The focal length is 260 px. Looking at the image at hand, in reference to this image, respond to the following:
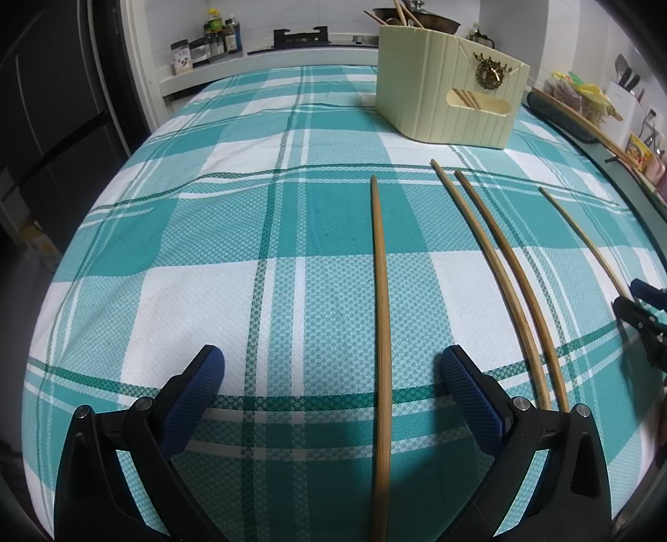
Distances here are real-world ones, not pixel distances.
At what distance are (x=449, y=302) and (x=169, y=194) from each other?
23.3 centimetres

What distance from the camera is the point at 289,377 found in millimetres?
105

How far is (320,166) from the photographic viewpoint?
0.200 metres

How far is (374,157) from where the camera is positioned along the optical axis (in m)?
0.208

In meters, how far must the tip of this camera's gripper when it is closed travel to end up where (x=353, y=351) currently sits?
0.020

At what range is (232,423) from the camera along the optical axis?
9.2 centimetres

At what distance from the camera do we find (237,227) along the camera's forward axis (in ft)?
0.520

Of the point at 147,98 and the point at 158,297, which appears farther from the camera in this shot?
the point at 147,98

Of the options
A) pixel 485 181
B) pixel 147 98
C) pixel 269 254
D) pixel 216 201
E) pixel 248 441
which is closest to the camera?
pixel 248 441

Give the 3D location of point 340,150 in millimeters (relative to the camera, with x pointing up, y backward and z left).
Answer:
(115, -216, -9)

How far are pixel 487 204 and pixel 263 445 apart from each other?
0.219m

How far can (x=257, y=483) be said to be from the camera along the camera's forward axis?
76 millimetres

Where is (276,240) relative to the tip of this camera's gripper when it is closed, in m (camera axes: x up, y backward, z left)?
(0.056, -0.020, 0.033)

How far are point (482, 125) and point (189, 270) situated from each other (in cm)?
31.6

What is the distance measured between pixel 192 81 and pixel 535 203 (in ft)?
2.579

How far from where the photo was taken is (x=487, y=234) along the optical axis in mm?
155

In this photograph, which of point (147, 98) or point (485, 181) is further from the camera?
point (147, 98)

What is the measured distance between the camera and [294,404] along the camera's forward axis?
0.323ft

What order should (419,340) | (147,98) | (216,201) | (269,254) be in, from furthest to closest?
(147,98), (216,201), (269,254), (419,340)

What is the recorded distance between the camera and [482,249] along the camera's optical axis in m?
0.148

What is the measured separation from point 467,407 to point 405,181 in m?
0.167

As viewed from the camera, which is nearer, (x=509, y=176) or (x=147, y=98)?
(x=509, y=176)

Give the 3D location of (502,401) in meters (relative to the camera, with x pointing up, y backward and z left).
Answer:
(-0.041, -0.063, -0.056)

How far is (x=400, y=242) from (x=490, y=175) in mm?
147

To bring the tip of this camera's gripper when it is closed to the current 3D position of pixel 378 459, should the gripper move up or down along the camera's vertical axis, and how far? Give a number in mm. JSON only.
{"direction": "down", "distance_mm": 39}

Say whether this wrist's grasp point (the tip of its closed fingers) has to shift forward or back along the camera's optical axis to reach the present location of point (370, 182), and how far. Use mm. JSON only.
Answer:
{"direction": "forward", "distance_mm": 55}

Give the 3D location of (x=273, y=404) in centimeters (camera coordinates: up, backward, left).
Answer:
(-5.5, -9.8, 2.5)
